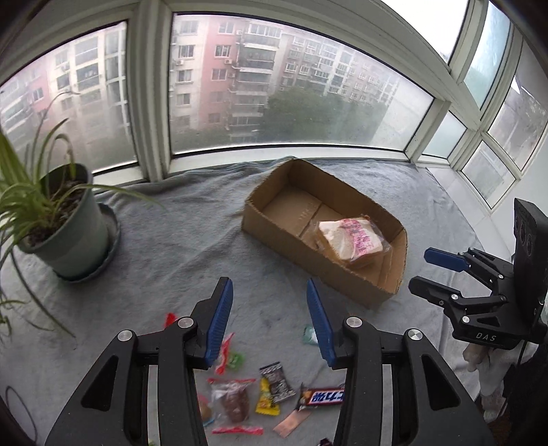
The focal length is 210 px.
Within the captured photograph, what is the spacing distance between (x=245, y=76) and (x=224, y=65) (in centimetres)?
4.6

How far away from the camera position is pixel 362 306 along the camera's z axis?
29.0 centimetres

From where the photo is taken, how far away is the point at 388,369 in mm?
226

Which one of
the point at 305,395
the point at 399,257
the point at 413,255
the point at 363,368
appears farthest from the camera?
the point at 413,255

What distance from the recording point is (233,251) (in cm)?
30.3

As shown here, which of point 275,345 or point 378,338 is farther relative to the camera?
point 275,345

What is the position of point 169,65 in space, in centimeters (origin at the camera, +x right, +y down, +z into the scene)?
(-16.1, -24.9, 23.2)

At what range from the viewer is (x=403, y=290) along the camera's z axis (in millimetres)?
324

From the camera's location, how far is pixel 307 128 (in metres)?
0.47

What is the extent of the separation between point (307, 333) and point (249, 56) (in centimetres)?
44.2

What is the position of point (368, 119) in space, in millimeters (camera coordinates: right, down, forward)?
(272, -298, 510)

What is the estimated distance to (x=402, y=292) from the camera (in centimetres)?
32.0

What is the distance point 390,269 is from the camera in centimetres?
31.1

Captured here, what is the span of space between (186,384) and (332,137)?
0.58 m

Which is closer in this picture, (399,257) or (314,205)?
(399,257)

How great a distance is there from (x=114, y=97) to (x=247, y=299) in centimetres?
38.1

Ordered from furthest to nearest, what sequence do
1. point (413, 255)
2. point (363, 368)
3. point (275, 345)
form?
1. point (413, 255)
2. point (275, 345)
3. point (363, 368)

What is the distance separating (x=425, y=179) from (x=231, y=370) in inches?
34.21

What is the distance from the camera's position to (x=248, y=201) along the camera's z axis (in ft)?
0.93

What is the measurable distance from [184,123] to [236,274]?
0.931 ft

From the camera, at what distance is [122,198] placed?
11.92 inches

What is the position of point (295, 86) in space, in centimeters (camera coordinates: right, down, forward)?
(4.5, -27.7, 36.4)

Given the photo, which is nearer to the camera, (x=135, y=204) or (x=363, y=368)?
(x=363, y=368)
